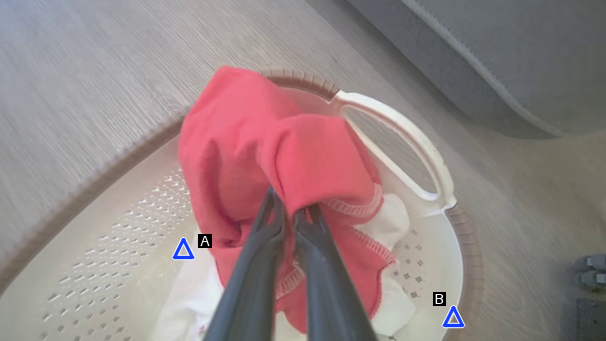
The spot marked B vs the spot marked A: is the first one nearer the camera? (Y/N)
Y
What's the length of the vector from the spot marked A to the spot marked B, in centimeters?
25
